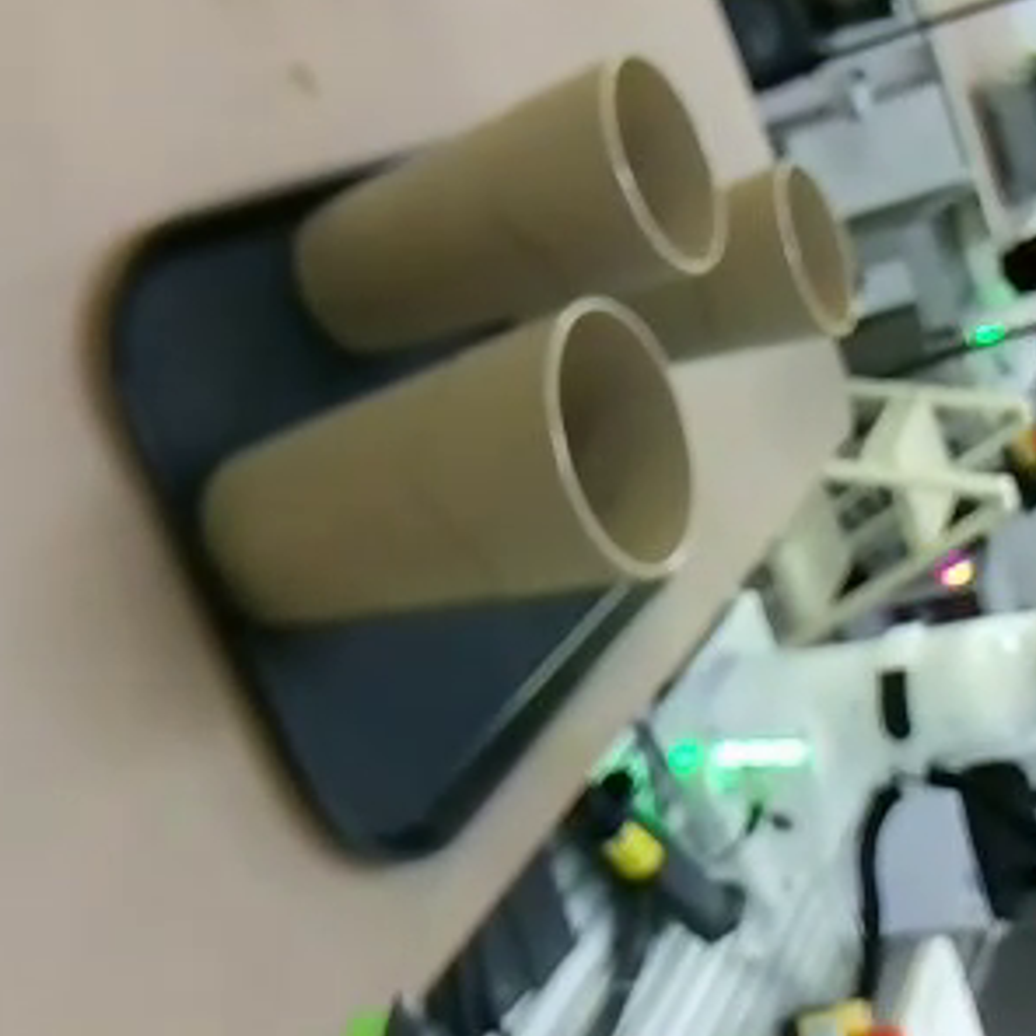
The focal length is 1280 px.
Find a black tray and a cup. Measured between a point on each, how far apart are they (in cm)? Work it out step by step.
Black tray: at (400, 715), depth ≈ 50.8 cm
Cup: at (579, 197), depth ≈ 42.5 cm
Gap in the image plane ≈ 20.4 cm
Depth gap = 50.8 − 42.5 = 8.3 cm
Distance = √(gap in the image plane² + depth gap²) = √(20.4² + 8.3²) = 22.0 cm
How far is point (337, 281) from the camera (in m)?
0.486
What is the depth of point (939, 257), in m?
2.280
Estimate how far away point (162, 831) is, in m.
0.391
